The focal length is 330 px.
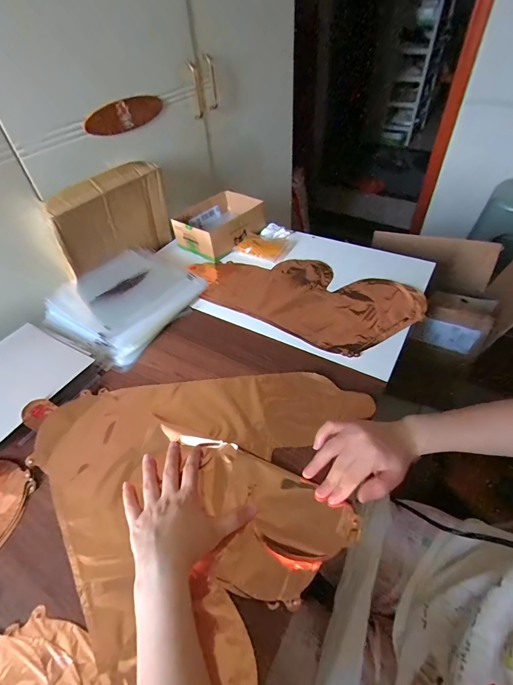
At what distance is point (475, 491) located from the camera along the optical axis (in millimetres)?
526

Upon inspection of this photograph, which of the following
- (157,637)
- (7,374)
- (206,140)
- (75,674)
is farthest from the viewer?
(206,140)

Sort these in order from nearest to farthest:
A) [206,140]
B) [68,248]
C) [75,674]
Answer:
[75,674]
[68,248]
[206,140]

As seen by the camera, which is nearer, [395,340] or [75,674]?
[75,674]

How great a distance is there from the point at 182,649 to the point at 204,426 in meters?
0.230

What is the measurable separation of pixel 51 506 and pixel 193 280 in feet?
1.408

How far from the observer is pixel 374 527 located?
465mm

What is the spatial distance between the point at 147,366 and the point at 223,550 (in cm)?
29.2

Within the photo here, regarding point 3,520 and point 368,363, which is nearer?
point 3,520

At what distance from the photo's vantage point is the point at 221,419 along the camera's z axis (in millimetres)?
454

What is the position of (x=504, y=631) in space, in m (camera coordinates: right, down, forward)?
(0.204, 0.237, 0.270)

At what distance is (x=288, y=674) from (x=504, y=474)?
409mm

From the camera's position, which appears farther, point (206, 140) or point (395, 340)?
point (206, 140)

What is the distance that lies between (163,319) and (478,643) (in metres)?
0.561

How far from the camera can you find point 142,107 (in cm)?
66.4

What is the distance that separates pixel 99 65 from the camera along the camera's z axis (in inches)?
29.79

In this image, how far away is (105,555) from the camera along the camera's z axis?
35.0 centimetres

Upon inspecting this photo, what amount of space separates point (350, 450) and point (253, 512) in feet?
0.424

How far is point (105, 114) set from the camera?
615mm

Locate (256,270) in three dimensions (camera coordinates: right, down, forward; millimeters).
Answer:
(0, -156, 711)

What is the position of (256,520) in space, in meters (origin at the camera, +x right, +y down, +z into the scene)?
(0.000, 0.196, 0.359)

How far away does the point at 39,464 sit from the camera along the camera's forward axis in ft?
1.391

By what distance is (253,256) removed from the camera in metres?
0.727
